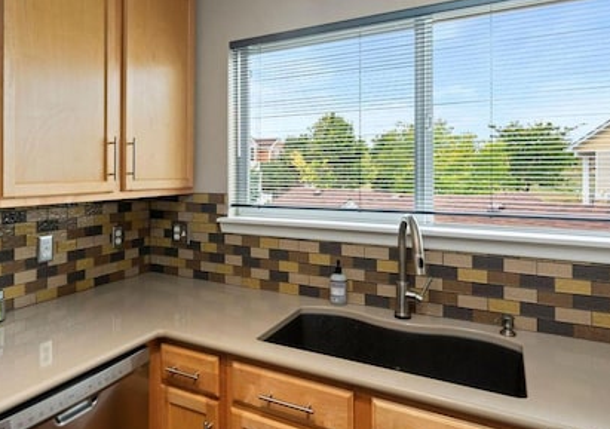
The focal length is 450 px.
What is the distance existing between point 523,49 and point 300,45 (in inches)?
34.0

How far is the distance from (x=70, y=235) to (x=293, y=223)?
993 mm

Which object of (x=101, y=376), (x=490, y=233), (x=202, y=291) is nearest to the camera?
(x=101, y=376)

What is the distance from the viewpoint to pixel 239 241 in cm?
212

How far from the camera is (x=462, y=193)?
1.79 m

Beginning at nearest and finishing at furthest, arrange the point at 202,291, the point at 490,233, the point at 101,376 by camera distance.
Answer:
1. the point at 101,376
2. the point at 490,233
3. the point at 202,291

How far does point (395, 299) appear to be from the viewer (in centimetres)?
185

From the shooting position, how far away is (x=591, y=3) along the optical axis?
159cm

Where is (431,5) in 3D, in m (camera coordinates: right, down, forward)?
(0.47, -0.80, 1.74)

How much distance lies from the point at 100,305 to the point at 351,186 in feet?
3.82

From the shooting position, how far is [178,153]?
2049mm

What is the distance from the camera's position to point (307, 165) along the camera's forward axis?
203 centimetres

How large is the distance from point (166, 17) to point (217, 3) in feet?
0.97

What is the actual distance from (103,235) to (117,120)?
0.64 metres

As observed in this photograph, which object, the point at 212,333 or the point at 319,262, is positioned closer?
the point at 212,333

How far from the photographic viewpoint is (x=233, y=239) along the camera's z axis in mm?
2130

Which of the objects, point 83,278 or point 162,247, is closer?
point 83,278

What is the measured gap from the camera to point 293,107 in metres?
2.04

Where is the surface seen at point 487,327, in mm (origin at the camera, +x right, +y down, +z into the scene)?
(631, 395, 1730)

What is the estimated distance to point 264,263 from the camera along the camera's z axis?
207 cm

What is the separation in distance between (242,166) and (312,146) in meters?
0.37

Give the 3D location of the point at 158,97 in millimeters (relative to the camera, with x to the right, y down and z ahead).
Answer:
(-654, -520, 1885)

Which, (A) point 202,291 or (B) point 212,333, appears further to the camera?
(A) point 202,291
